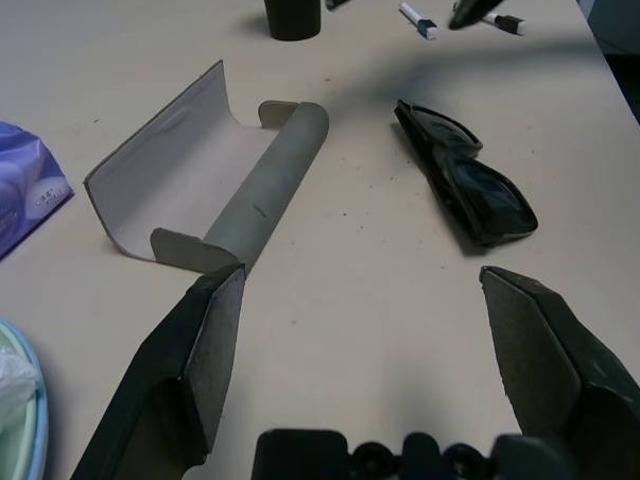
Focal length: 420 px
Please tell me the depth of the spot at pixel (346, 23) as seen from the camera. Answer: Around 48.6 centimetres.
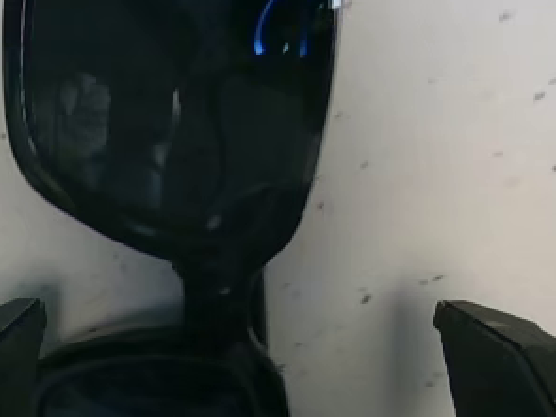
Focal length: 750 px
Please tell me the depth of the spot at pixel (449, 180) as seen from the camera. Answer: Around 15.2 centimetres.
